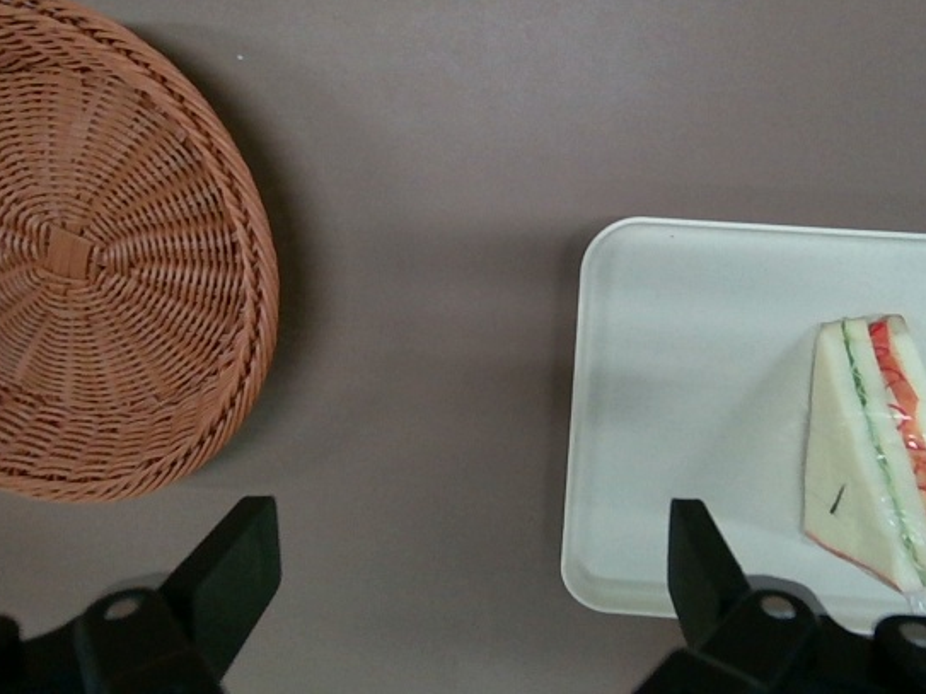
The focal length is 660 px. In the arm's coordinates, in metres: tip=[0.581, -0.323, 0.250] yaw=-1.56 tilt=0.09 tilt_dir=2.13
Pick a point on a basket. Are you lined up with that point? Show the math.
Basket: at (127, 263)
Where the gripper would land: (537, 293)
Error right in the picture: about -0.251 m
Error up in the picture: about 0.021 m
Picture right, in the arm's axes = (cos(yaw), sin(yaw)) = (cos(-1.56), sin(-1.56)) = (0.011, -1.000)
Picture up, in the arm's axes = (-sin(yaw), cos(yaw)) = (1.000, 0.011)
Move = error right * picture right + error up * picture up = -0.251 * (0.011, -1.000) + 0.021 * (1.000, 0.011) = (0.018, 0.251) m
Goal = tip + move = (0.581, -0.323) + (0.018, 0.251) = (0.599, -0.072) m
Length of the move = sqrt(0.018^2 + 0.251^2) = 0.252 m
Lined up (within 0.02 m)? 0.252 >= 0.02, so no
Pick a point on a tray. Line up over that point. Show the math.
Tray: at (700, 318)
Where the gripper would land: (537, 293)
Error right in the picture: about 0.098 m
Error up in the picture: about -0.015 m
Picture right, in the arm's axes = (cos(yaw), sin(yaw)) = (cos(-1.56), sin(-1.56)) = (0.011, -1.000)
Picture up, in the arm's axes = (-sin(yaw), cos(yaw)) = (1.000, 0.011)
Move = error right * picture right + error up * picture up = 0.098 * (0.011, -1.000) + (-0.015) * (1.000, 0.011) = (-0.014, -0.098) m
Goal = tip + move = (0.581, -0.323) + (-0.014, -0.098) = (0.567, -0.421) m
Length of the move = sqrt((-0.014)^2 + (-0.098)^2) = 0.099 m
Already lined up (within 0.02 m)? 0.099 >= 0.02, so no
